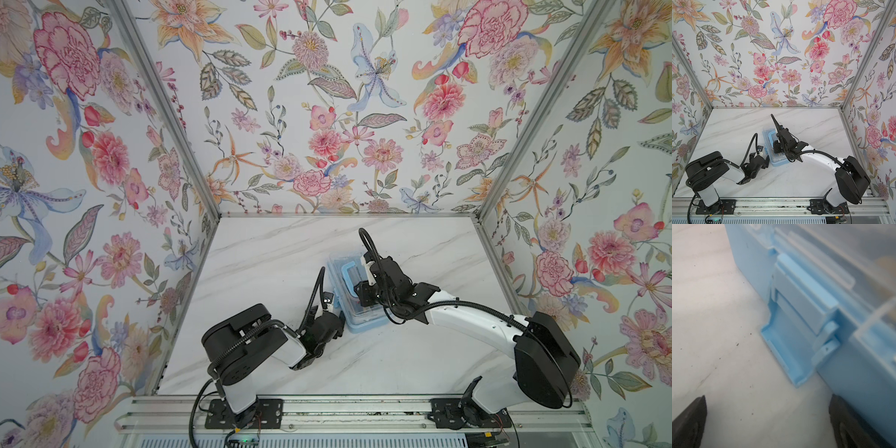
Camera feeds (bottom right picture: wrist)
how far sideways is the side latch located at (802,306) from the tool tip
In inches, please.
For the side latch located at (802,306): 0.6 inches right.
